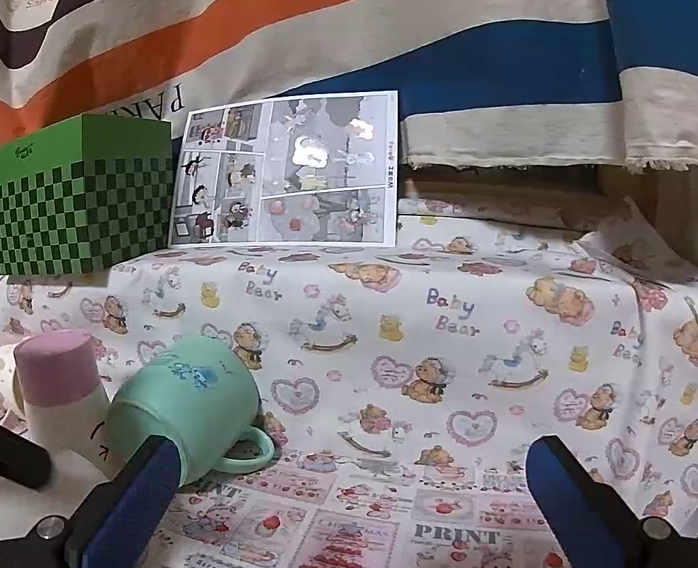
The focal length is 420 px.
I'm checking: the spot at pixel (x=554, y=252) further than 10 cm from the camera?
yes
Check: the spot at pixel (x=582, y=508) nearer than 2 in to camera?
no
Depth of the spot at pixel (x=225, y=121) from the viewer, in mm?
403
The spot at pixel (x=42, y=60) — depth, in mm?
320
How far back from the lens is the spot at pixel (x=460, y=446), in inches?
11.2
